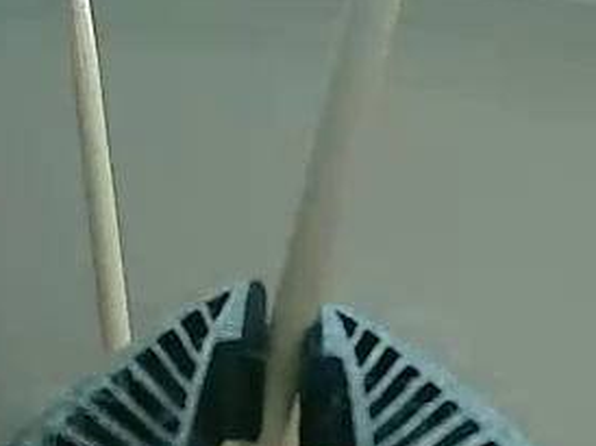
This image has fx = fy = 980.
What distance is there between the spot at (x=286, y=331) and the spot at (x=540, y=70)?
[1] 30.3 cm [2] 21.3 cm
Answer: [2]
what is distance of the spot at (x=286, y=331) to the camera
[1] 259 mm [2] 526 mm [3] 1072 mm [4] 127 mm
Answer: [4]
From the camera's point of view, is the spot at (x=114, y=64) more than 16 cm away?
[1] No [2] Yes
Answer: [2]
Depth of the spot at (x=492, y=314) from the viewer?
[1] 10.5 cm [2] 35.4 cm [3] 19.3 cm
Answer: [2]
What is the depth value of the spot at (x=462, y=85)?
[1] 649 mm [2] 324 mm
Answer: [2]
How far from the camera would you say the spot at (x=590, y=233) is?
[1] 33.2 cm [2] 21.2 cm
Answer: [1]
